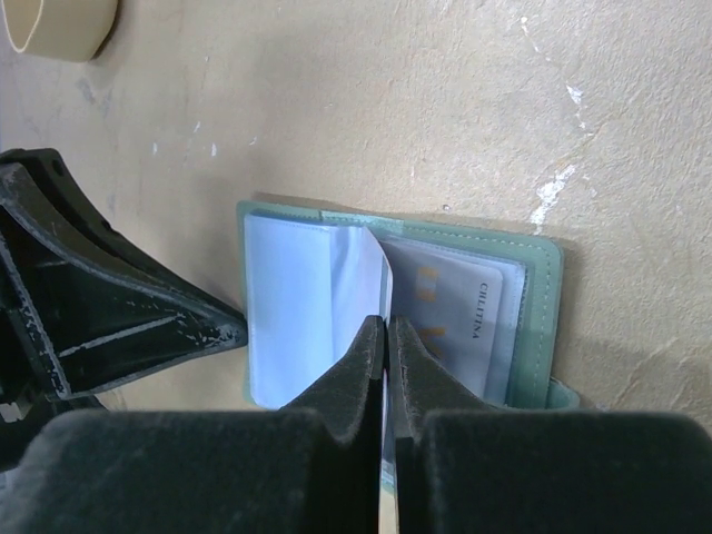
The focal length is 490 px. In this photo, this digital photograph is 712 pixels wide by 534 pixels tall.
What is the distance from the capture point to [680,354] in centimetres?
11.6

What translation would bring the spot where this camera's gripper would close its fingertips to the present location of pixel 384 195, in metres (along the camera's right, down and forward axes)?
(0.001, -0.045, 0.033)

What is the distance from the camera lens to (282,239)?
21.8 cm

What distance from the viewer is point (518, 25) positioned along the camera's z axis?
0.140m

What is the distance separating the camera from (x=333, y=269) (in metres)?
0.199

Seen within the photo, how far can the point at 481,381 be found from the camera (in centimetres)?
15.4

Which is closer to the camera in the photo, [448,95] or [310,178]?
[448,95]

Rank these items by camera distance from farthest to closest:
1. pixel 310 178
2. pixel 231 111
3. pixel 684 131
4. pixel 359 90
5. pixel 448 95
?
pixel 231 111 → pixel 310 178 → pixel 359 90 → pixel 448 95 → pixel 684 131

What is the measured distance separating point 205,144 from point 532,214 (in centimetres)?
19.2

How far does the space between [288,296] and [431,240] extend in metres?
0.080

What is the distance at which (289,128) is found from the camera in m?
0.218

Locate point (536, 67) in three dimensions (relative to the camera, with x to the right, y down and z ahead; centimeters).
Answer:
(5.3, -5.8, 13.7)

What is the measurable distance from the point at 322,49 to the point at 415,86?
53 millimetres

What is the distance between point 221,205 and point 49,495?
24.2cm

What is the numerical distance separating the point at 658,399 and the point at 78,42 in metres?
0.389

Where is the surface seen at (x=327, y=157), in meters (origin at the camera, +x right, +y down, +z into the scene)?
(-0.011, -0.045, 0.202)

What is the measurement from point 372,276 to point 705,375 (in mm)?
110

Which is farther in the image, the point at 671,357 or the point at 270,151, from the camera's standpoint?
the point at 270,151

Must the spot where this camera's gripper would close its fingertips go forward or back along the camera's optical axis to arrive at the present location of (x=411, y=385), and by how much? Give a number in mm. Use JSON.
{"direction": "back", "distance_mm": 60}

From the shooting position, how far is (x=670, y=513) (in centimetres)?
2.8

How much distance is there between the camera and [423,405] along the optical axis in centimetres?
7.9

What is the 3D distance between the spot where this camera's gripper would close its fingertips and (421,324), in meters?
0.024

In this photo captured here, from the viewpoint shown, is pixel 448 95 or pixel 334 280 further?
pixel 334 280

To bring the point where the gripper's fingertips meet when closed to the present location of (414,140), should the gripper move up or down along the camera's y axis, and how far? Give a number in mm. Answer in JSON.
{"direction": "up", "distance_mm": 62}

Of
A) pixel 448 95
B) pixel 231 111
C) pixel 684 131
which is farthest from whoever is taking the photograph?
pixel 231 111

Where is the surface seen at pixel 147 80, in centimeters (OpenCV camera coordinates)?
(-13.0, -11.7, 31.3)

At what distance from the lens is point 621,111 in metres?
0.122
